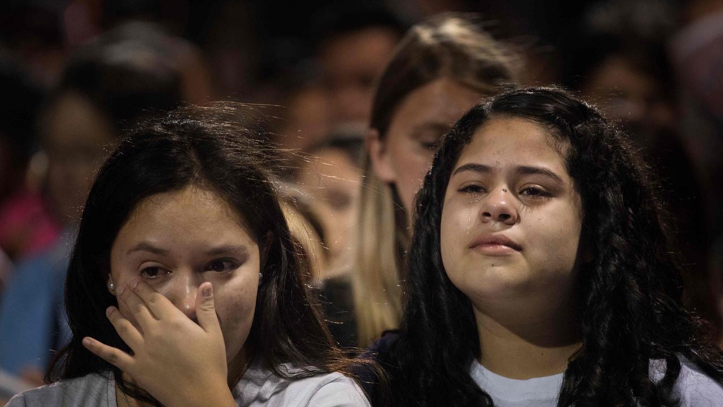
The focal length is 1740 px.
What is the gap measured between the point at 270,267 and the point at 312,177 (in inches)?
21.2

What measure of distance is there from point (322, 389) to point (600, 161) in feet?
2.46

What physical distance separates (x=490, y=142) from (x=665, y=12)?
397 centimetres

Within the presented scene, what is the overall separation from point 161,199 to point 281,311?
0.42 metres

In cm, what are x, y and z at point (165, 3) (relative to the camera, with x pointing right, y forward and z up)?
(-105, 940, 108)

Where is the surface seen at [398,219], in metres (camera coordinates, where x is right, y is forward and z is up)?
(0.11, 4.98, -0.04)

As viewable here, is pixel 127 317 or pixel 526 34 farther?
pixel 526 34

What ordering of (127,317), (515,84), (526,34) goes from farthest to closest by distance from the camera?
(526,34)
(515,84)
(127,317)

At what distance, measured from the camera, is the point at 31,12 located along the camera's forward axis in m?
9.35

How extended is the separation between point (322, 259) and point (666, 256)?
1.42 meters

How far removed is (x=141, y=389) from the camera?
3.51 m

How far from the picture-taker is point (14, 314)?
628 cm

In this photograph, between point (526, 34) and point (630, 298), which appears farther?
point (526, 34)

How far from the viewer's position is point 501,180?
138 inches

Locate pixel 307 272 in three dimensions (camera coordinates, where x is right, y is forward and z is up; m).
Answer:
(-0.12, 3.91, -0.15)

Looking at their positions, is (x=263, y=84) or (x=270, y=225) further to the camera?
(x=263, y=84)

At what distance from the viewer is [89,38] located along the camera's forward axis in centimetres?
962

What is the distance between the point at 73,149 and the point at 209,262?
3.07 m

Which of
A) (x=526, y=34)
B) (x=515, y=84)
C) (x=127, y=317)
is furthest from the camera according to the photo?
(x=526, y=34)

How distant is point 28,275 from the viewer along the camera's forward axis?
6465 millimetres

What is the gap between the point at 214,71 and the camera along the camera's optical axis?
9.93 metres

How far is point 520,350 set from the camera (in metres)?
3.65

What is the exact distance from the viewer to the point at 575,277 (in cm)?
362
